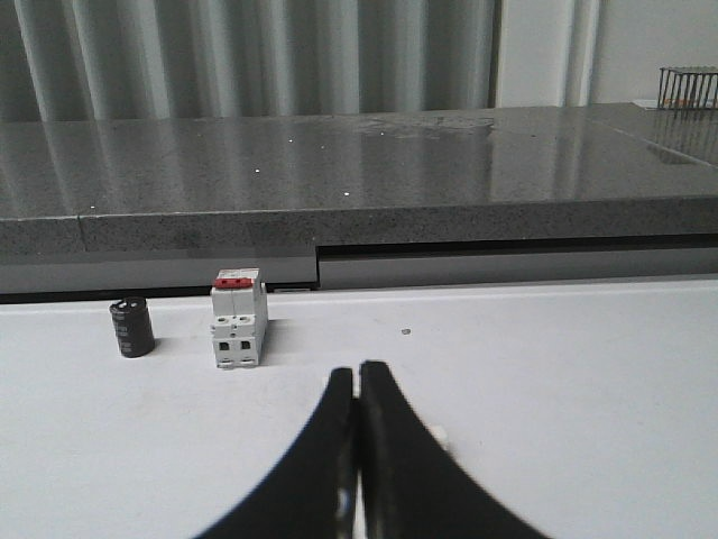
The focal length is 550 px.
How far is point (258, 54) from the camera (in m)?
1.110
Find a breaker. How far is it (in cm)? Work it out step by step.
Location: (238, 291)
Edge pixels: (239, 270), (239, 366)
Apparent span = 366 − 270 = 96 px
Real span ≈ 8.2 cm
Distance = focal length × real span / apparent span = 550 × 8.2 / 96 = 47.0 cm
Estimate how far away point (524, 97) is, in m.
1.096
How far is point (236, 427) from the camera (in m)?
0.403
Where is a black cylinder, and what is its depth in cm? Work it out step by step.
Location: (130, 314)
Edge pixels: (126, 298), (139, 356)
Apparent span = √((139 − 126)² + (356 − 298)²) = 59 px
Real span ≈ 5.2 cm
Distance = focal length × real span / apparent span = 550 × 5.2 / 59 = 48.5 cm
